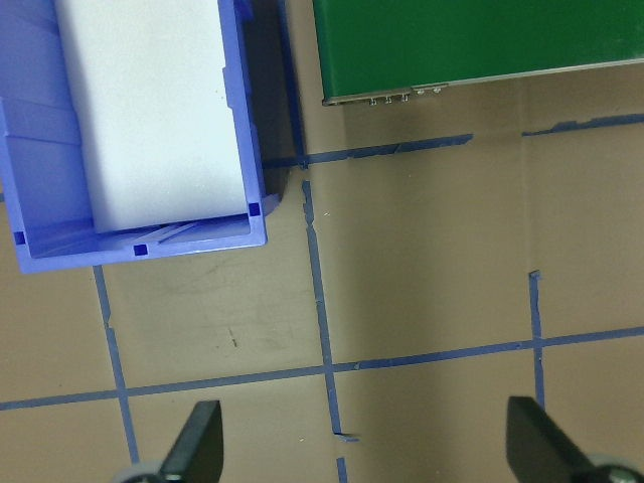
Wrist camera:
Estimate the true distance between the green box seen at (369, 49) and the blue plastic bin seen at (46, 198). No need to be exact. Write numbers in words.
Three hundred eight millimetres
